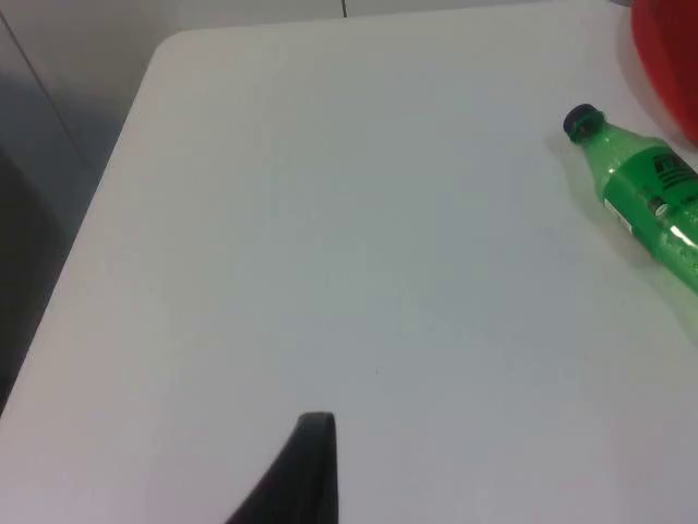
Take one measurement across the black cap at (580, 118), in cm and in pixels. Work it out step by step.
Actual size ≈ 2.6 cm
Opposite edges: (575, 107), (589, 134)
Apparent size = √((589 − 575)² + (134 − 107)²) = 30 px
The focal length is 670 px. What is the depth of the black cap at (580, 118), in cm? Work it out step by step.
Depth = focal length × actual size ÷ apparent size = 670 × 2.6 ÷ 30 = 58.1 cm
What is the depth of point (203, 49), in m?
0.748
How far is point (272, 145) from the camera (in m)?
0.629
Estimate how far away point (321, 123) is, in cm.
64.2
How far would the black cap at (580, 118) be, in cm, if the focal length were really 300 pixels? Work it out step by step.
Depth = focal length × actual size ÷ apparent size = 300 × 2.6 ÷ 30 = 26.0 cm
